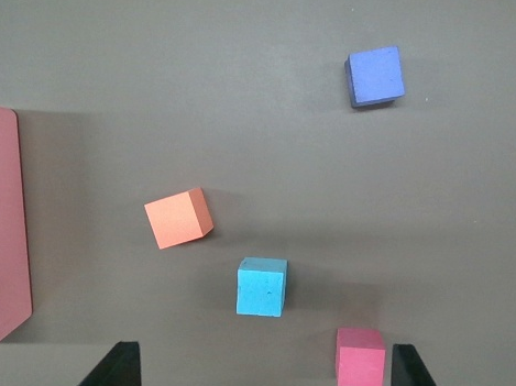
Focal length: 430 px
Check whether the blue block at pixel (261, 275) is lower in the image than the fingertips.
No.

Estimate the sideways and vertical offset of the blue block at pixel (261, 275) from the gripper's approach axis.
Left: 3.3 cm, down: 7.4 cm.

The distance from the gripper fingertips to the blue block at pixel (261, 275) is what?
37.7 cm.

